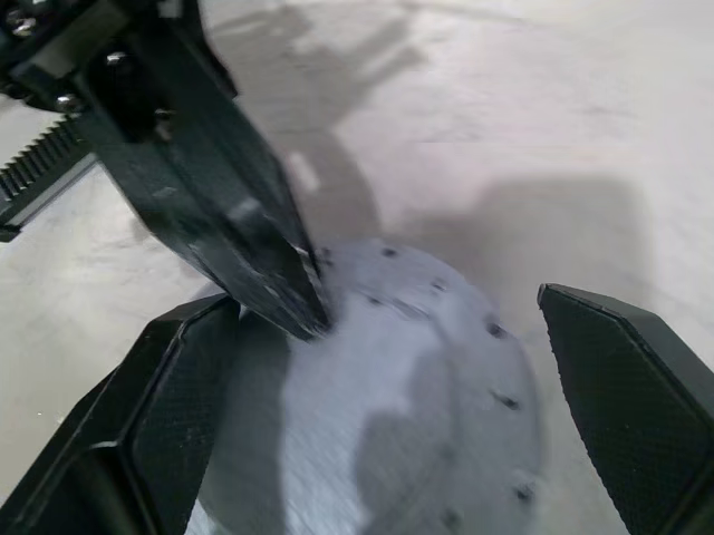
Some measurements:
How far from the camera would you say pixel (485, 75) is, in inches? Pixel (485, 75) sits about 6.9 inches away.
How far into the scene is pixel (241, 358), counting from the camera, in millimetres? Pixel (241, 358) sits about 96 millimetres away.
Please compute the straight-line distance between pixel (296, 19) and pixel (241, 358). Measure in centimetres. Roughly 17.4 centimetres in a straight line.
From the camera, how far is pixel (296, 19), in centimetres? I'd estimate 20.5 centimetres.
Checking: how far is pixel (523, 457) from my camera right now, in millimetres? 86 millimetres.
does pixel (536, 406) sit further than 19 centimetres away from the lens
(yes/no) no
